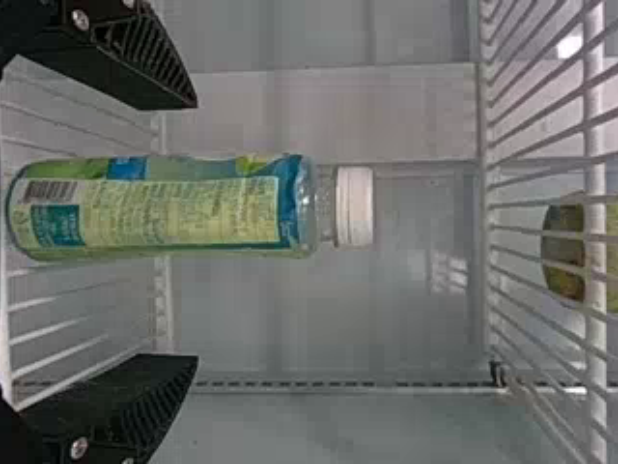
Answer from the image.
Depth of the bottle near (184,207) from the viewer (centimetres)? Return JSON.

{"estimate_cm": 20.2}

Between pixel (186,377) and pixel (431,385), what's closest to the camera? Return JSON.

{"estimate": "pixel (186,377)"}

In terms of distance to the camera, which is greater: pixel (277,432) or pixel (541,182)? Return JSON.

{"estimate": "pixel (541,182)"}

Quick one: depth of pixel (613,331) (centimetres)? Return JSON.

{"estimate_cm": 35.6}

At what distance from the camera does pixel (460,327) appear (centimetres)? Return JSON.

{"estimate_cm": 36.0}

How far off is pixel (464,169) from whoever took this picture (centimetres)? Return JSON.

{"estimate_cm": 35.9}

